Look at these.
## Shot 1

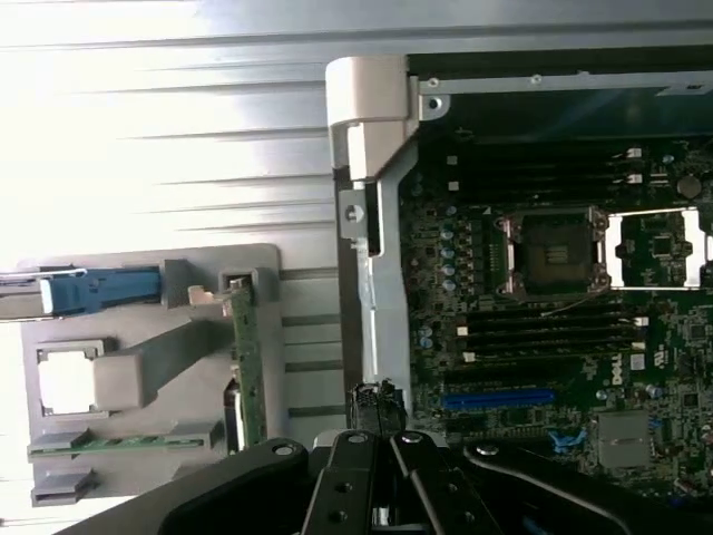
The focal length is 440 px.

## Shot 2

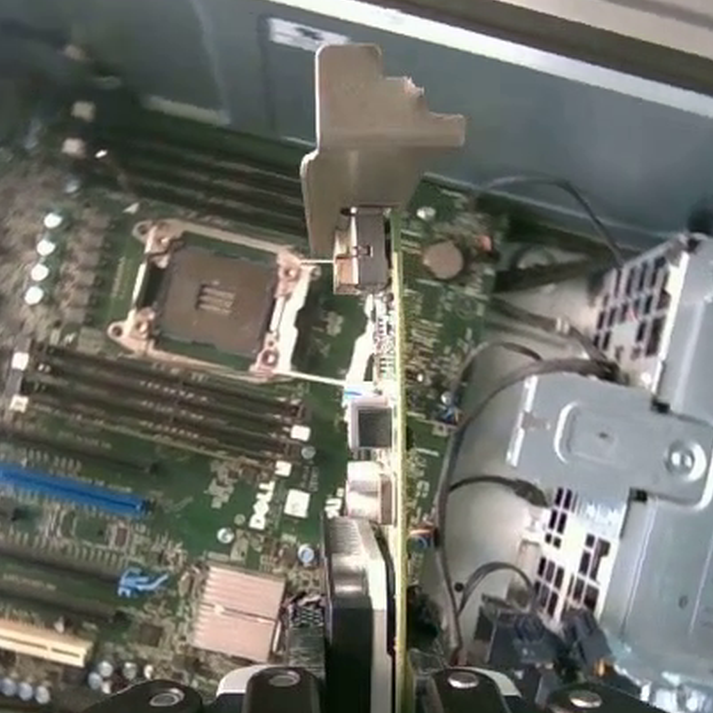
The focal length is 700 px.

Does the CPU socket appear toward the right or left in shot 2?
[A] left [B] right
A
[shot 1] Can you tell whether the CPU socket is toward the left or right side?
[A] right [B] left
A
